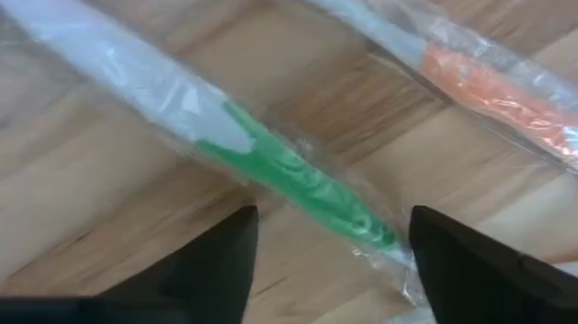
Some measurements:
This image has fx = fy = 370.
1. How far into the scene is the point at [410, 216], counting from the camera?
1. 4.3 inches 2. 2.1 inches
1
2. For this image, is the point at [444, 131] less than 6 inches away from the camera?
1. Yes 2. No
1
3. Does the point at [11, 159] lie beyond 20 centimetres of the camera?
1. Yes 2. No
2
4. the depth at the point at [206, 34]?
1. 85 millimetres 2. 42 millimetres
1
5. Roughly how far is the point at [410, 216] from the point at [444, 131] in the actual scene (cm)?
2.7 centimetres
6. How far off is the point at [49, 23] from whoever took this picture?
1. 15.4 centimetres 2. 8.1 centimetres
2
